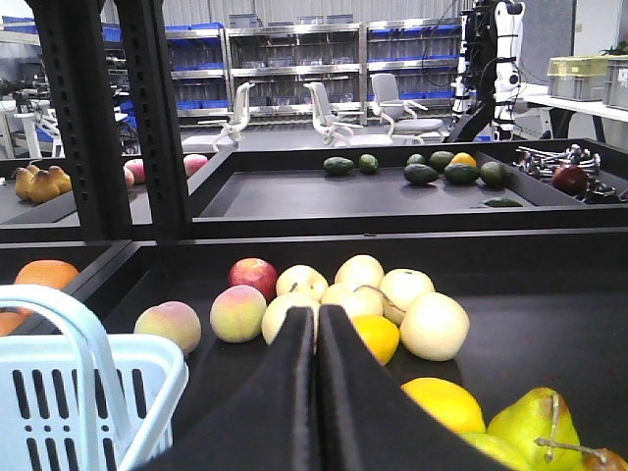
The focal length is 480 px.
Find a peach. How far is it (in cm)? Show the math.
Position in the image: (238, 308)
Endpoints: (238, 286), (238, 341)
Size in pixels = 341 - 286 = 55 px
Actual size ≈ 7.4 cm
Depth = focal length · actual size / size in pixels = 480 · 7.4 / 55 = 64.6 cm
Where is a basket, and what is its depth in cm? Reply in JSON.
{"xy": [71, 417], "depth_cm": 40.2}
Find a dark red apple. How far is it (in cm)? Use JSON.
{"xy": [570, 179], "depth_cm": 116.8}
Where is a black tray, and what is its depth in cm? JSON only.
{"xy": [273, 193], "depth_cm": 132.6}
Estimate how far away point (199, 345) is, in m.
0.653
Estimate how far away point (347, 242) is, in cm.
80.8
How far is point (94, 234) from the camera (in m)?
0.870
